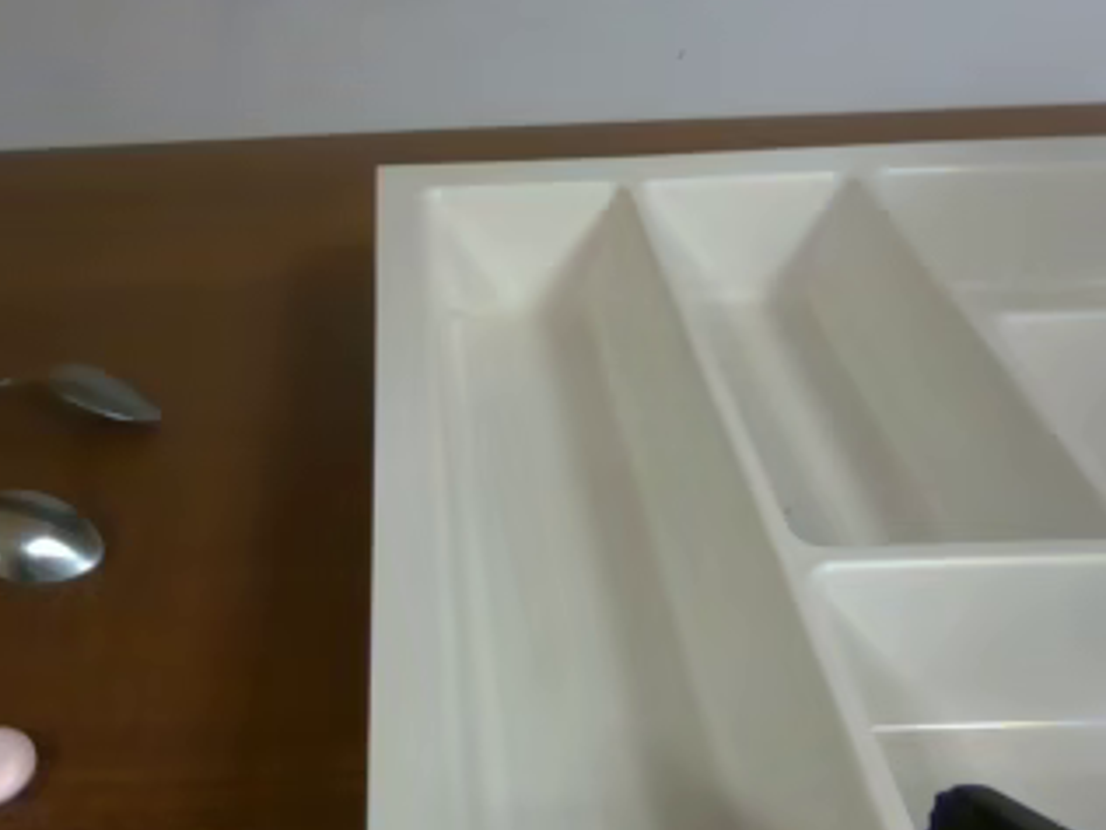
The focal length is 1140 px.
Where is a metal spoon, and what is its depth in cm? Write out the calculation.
Location: (29, 541)
Opposite edges: (31, 492), (31, 583)
Size in the image = 583 − 492 = 91 px
True size ≈ 2.6 cm
Distance = focal length × true size / size in the image = 1140 × 2.6 / 91 = 32.6 cm
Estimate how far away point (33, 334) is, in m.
0.44
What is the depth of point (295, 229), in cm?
49.8
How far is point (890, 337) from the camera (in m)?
0.36
